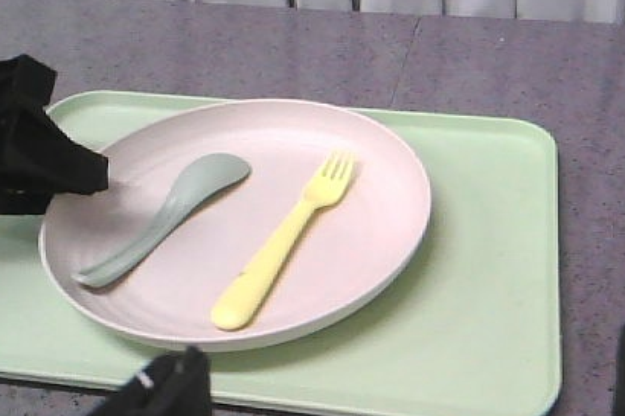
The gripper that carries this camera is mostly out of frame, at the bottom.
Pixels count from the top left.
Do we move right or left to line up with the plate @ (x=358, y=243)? left
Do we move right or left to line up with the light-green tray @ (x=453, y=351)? right
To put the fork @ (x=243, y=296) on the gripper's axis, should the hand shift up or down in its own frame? down
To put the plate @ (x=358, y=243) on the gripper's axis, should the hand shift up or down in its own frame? down
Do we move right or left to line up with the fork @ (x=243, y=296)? left
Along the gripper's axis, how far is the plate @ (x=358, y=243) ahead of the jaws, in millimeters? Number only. 320
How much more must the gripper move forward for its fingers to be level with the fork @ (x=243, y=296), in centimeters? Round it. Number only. 27
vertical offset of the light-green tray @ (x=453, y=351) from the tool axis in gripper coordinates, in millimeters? down 141
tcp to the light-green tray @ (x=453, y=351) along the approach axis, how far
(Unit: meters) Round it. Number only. 0.24
